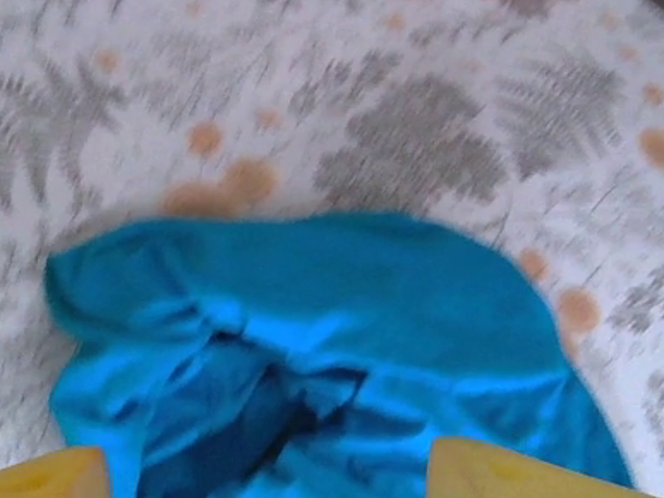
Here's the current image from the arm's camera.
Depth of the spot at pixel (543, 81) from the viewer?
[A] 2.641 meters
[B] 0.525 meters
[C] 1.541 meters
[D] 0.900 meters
B
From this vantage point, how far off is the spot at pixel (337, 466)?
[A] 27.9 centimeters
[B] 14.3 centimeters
A
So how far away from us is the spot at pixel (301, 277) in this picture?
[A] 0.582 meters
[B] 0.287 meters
B
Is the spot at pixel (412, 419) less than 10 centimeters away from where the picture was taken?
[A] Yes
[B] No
B
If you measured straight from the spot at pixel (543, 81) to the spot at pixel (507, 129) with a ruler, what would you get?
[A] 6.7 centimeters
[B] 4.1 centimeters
A
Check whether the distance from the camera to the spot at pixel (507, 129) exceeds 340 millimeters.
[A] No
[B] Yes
B
